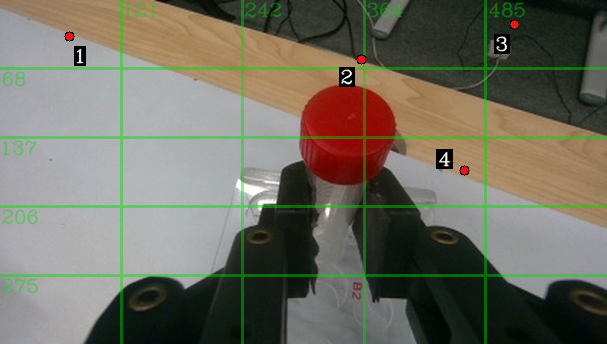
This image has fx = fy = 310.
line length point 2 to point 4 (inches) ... 40.3
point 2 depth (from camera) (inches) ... 45.7
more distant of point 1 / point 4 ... point 1
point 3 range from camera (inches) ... 48.8
